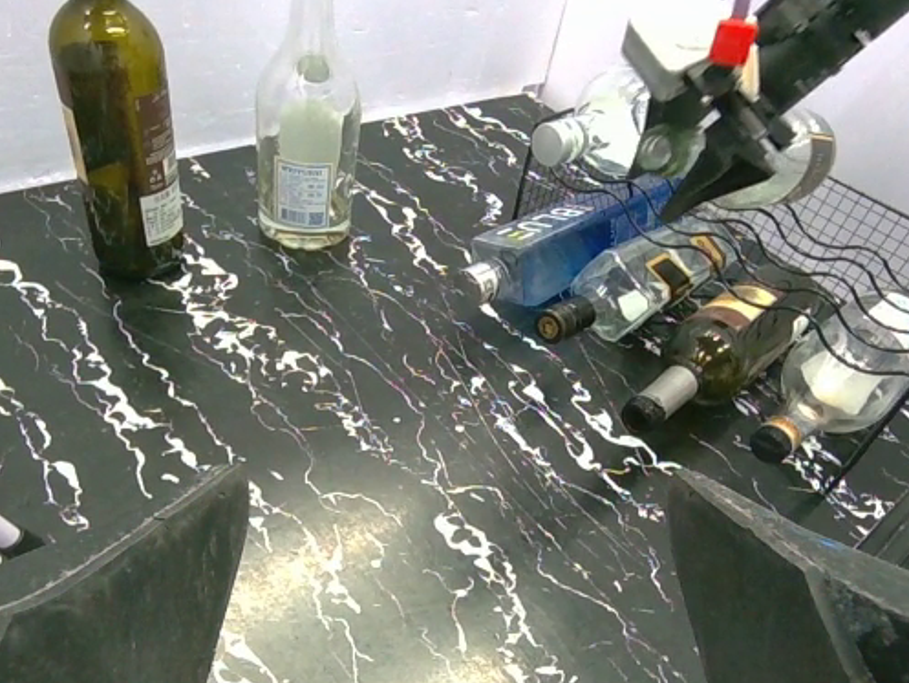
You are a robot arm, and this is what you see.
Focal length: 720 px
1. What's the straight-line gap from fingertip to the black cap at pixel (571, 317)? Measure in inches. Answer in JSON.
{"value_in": 17.0}
